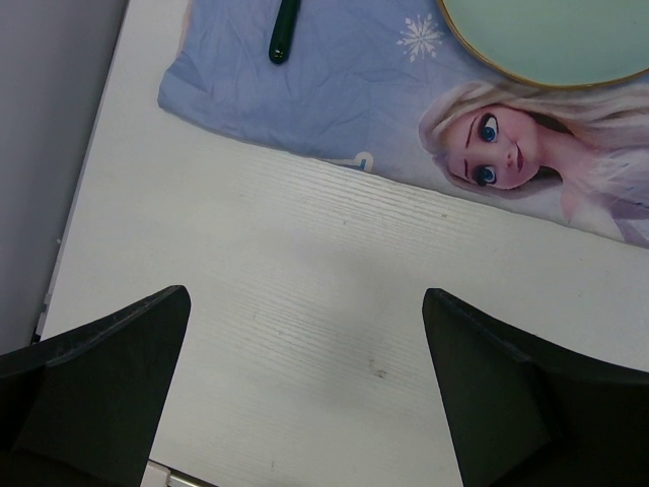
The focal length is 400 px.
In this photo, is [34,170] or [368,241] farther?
[34,170]

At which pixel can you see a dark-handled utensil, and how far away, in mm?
[284,30], 297 mm

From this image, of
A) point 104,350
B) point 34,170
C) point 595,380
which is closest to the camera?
point 595,380

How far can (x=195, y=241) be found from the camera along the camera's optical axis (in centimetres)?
32.2

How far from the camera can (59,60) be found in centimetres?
32.7

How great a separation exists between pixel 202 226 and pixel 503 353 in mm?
275

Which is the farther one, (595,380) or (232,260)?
(232,260)

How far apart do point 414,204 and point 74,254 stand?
287 millimetres

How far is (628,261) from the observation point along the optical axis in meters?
0.282

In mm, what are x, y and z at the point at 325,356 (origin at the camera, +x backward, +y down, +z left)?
(-312, 84, -4)

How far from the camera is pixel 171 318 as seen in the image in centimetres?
13.4

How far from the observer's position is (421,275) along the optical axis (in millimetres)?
300

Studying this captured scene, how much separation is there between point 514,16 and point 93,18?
1.127ft

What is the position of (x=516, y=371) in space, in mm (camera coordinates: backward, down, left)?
(-79, 25, -40)

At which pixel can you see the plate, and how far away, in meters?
(548, 41), 0.277 meters

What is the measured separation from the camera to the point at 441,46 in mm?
287

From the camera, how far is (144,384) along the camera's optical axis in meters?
0.113

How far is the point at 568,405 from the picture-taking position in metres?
0.063

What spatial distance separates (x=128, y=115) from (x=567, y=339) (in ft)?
1.267
